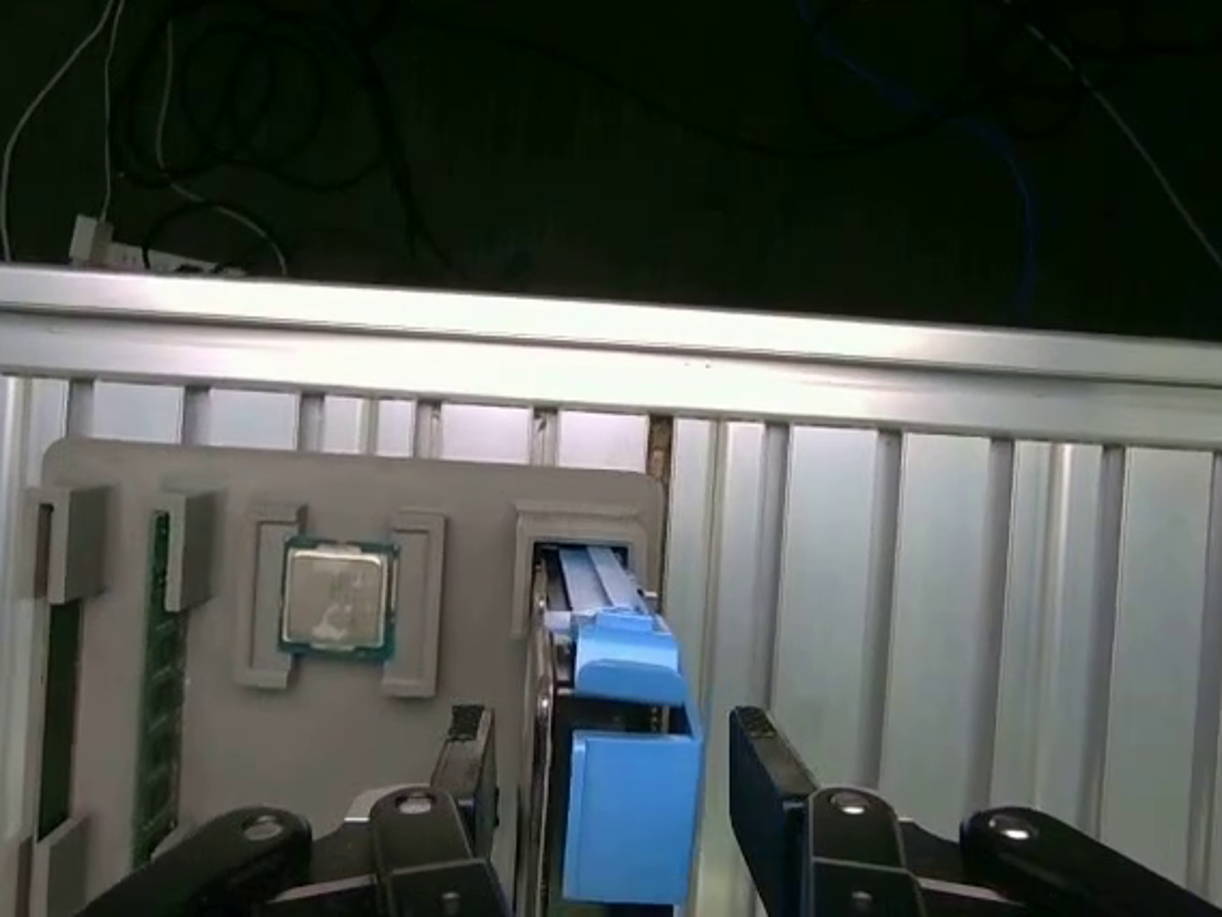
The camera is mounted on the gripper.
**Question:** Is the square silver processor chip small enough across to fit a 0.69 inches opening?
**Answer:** No.

